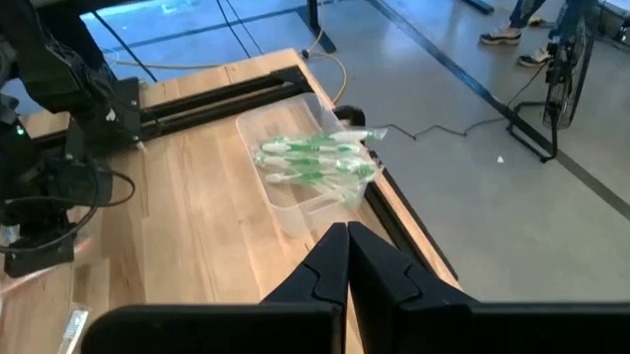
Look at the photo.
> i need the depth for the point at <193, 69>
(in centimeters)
roughly 240.1cm
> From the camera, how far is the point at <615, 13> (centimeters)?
roughly 218.1cm
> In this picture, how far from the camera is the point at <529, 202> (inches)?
roughly 56.8in
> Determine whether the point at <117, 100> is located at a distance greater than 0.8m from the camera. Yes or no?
no
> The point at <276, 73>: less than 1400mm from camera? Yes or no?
yes
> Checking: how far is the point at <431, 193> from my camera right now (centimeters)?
roughly 151.8cm
